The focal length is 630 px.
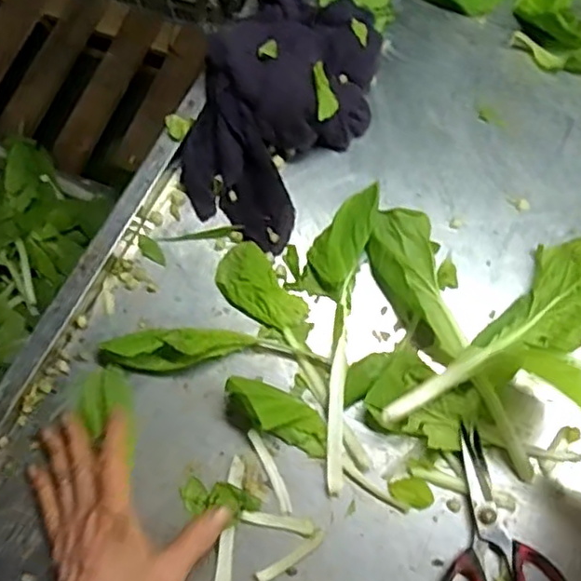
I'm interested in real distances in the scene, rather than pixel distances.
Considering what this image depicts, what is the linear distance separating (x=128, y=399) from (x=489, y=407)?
11.28 inches

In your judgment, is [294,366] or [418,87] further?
[418,87]

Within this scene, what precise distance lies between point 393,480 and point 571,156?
1.098 feet

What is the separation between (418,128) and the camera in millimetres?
585

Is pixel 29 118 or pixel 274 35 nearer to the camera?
pixel 274 35

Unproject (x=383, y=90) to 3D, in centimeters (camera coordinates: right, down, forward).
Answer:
(8.8, -18.6, 60.0)

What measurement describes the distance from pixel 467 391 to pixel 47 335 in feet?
1.11

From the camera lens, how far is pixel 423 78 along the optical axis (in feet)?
1.98

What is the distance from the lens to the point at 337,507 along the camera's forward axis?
471mm

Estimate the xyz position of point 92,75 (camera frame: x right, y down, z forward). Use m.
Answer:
(-0.433, -0.470, 1.469)

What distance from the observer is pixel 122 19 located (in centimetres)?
151.6

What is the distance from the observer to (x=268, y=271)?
526 mm

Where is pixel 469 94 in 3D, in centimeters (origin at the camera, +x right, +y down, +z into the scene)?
(16.7, -18.2, 59.0)

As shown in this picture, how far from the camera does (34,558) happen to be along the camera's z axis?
474 mm

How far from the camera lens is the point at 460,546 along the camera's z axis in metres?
0.46

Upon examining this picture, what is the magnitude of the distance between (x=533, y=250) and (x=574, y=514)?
219mm

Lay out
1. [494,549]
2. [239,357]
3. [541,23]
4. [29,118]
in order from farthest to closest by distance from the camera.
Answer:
1. [29,118]
2. [541,23]
3. [239,357]
4. [494,549]

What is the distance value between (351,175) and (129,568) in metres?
0.36

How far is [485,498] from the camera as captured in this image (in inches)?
17.92

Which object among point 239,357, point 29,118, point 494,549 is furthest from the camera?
point 29,118

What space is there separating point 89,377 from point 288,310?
0.17m

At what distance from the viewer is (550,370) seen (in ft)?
1.39
